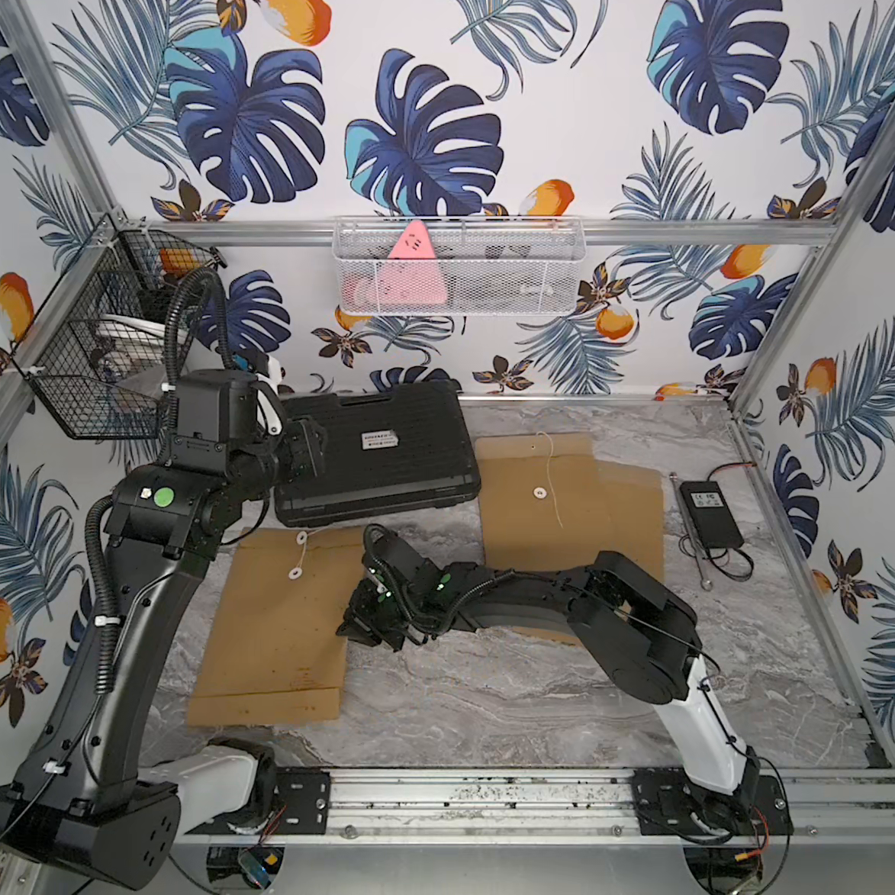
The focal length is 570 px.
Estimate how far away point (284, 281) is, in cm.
106.8
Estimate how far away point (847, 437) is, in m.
0.944
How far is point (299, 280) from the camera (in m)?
1.057
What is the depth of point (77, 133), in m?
0.828
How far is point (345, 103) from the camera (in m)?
0.814
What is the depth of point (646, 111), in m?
0.819
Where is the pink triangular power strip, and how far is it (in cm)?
(410, 275), 93.0 cm
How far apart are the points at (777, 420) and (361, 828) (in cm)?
104.7
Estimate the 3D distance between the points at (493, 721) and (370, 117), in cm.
90.0
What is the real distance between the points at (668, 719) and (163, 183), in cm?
102.8
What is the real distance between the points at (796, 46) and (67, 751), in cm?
111.7
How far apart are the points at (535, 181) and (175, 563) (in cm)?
79.4
